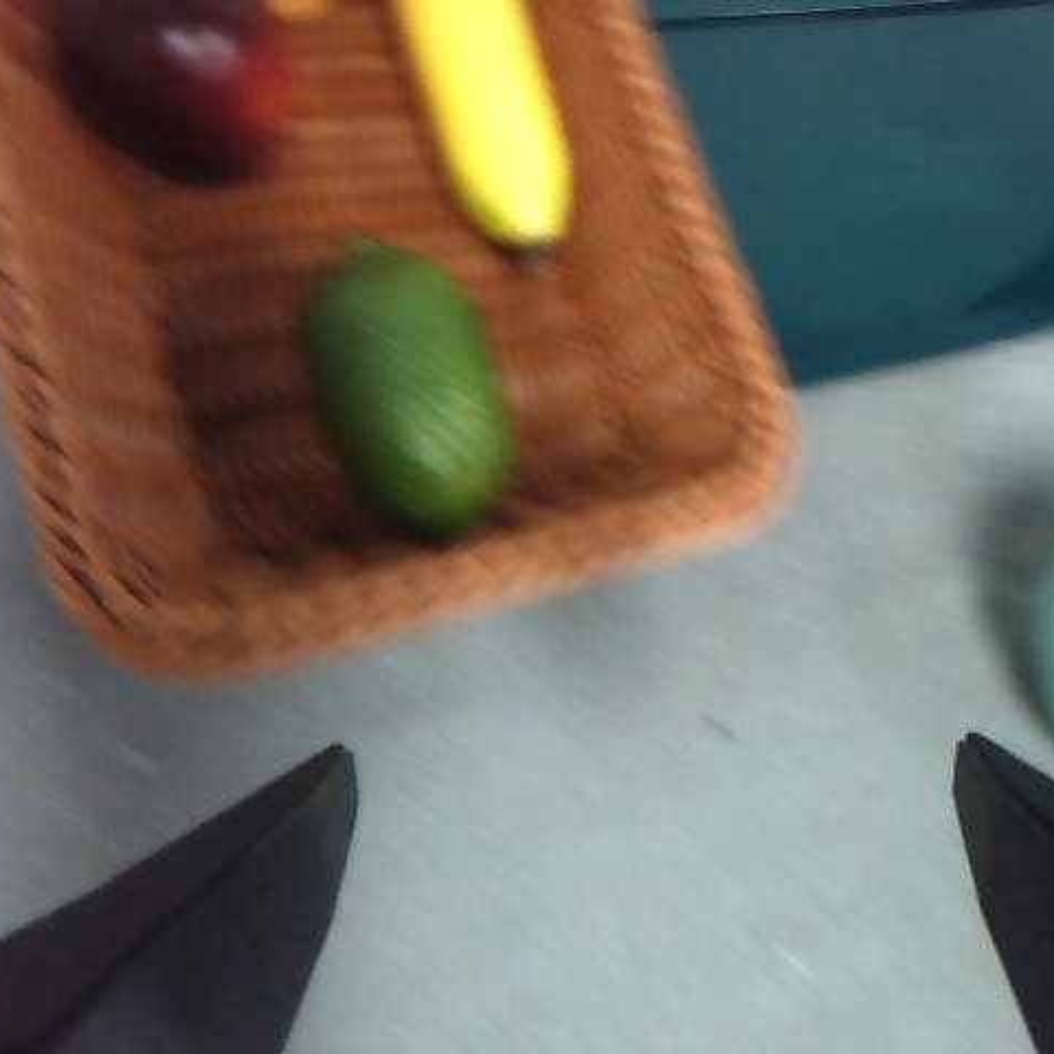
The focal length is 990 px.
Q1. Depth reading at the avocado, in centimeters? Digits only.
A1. 26.2

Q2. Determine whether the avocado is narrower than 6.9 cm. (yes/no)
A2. Yes

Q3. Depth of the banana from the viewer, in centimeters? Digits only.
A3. 30.8

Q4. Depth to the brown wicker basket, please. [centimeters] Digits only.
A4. 25.0

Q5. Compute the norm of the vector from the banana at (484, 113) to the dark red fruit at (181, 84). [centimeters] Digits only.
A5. 8.5

